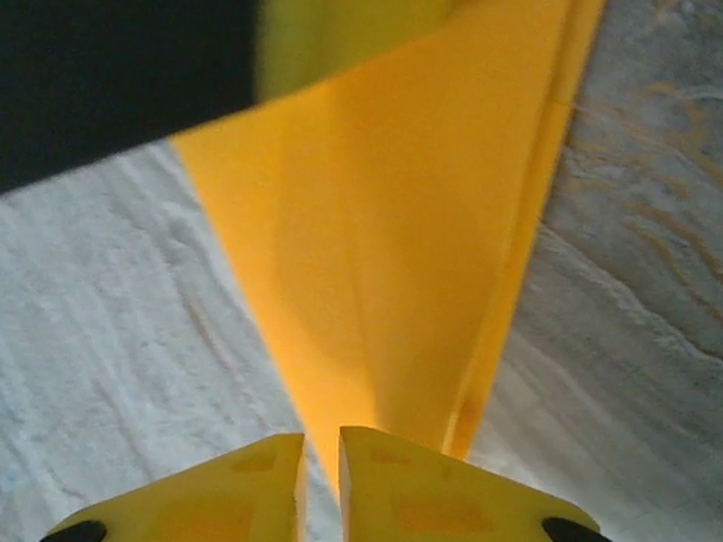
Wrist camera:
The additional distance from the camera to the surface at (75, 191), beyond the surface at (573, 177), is 0.069 meters.
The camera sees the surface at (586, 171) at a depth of 0.082 meters.
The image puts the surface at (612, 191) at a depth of 0.081 meters.
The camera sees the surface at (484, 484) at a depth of 0.074 meters.
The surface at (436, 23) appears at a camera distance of 0.076 meters.
